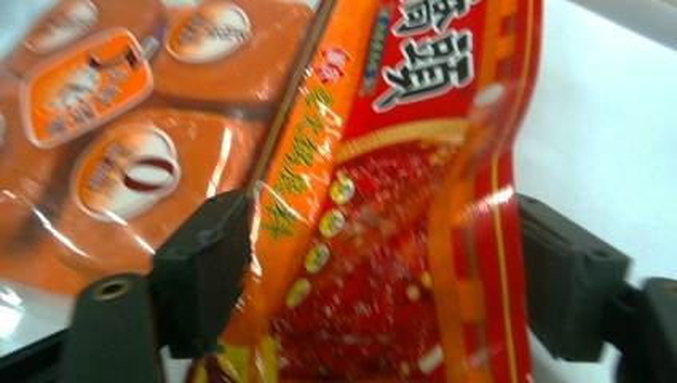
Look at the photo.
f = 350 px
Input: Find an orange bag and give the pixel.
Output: (x=120, y=120)
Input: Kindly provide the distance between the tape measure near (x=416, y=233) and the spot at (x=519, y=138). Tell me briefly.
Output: I don't see the tape measure anywhere in the frame.
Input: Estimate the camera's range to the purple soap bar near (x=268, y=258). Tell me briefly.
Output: I can't tell, because I don't see any purple soap bar.
